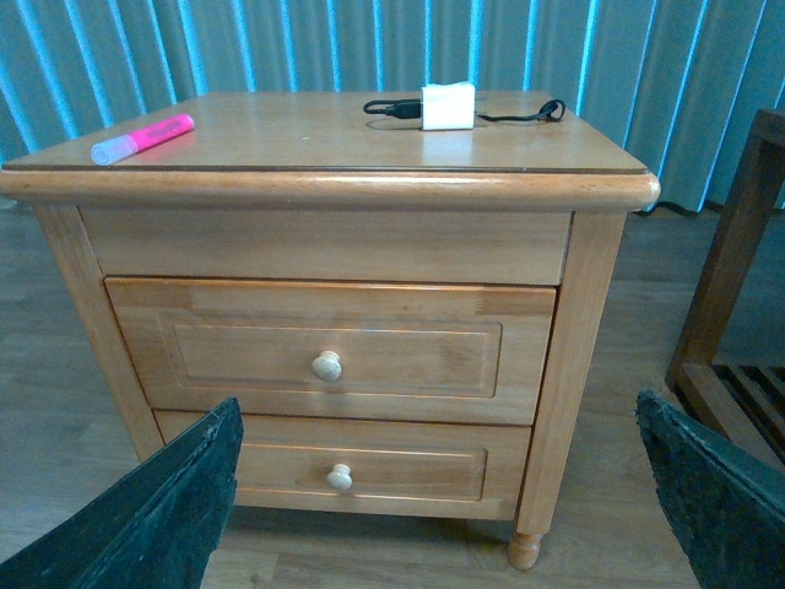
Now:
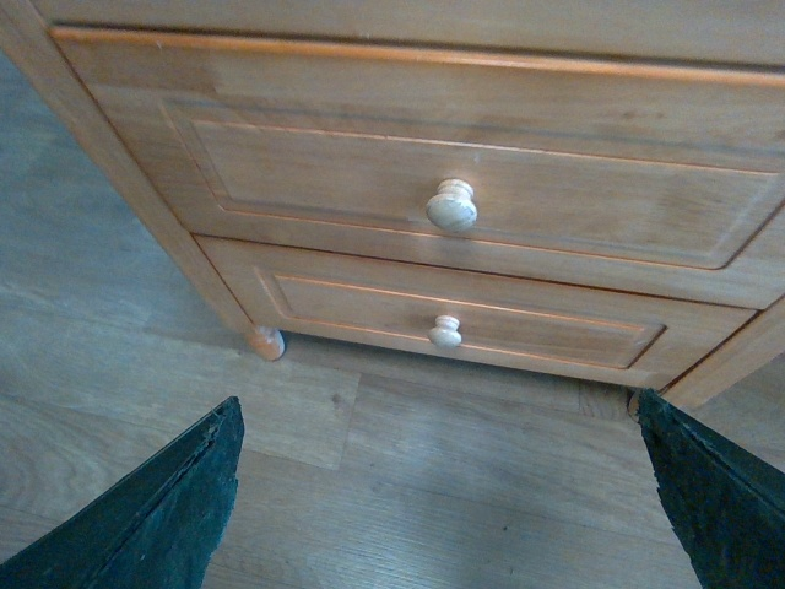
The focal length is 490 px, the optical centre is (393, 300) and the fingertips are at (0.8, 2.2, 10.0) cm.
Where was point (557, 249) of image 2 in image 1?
[397, 394]
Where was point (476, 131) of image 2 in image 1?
[335, 321]
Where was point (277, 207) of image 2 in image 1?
[220, 381]
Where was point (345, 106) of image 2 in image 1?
[264, 311]
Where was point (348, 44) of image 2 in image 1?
[266, 281]
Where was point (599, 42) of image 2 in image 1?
[382, 275]
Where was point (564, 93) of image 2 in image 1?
[372, 299]
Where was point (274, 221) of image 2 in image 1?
[216, 392]
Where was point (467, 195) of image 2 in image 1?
[335, 358]
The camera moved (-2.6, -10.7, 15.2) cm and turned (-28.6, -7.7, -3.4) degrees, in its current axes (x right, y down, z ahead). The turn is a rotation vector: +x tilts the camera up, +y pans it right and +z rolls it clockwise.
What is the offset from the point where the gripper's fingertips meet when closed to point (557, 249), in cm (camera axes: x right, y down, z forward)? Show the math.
In image 1: (397, 394)
Lens distortion: small
Corrected for the turn = (397, 394) rotated by (28.6, 7.7, 3.4) degrees = (468, 145)
Shift in y = 145 - 249 = -104 px
Pixels from centre = 145 - 300 = -155 px
Depth = (focal length * move down - pixels from centre * move ahead) / shift = (490 * (-10.7) - (-155) * 15.2) / (-104) = (-5243 - (-2356)) / (-104) = -2887 / (-104) = 27.8 cm
Right of the camera = (x - centre x) * depth / focal length = (557 - 393) * 27.8 / 490 = 9.3 cm
Down from the camera = (y - centre y) * depth / focal length = (249 - 300) * 27.8 / 490 = -2.9 cm
From the fingertips = (right, down, depth) - fingertips = (9.3, -2.9, 27.8) - (0.8, 2.2, 10.0) = (8.5, -5.1, 17.8) cm
Between the fingers? no
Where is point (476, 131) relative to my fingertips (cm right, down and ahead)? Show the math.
In image 1: (335, 321)
Lens distortion: small
Corrected for the turn = (335, 321) rotated by (28.6, 7.7, 3.4) degrees = (406, 58)
Shift in y = 58 - 131 = -73 px
Pixels from centre = 58 - 300 = -242 px
Depth = (focal length * move down - pixels from centre * move ahead) / shift = (490 * (-10.7) - (-242) * 15.2) / (-73) = (-5243 - (-3678.4)) / (-73) = -1564.6 / (-73) = 21.4 cm
Right of the camera = (x - centre x) * depth / focal length = (476 - 393) * 21.4 / 490 = 3.6 cm
Down from the camera = (y - centre y) * depth / focal length = (131 - 300) * 21.4 / 490 = -7.4 cm
From the fingertips = (right, down, depth) - fingertips = (3.6, -7.4, 21.4) - (0.8, 2.2, 10.0) = (2.8, -9.6, 11.4) cm
Between the fingers? no
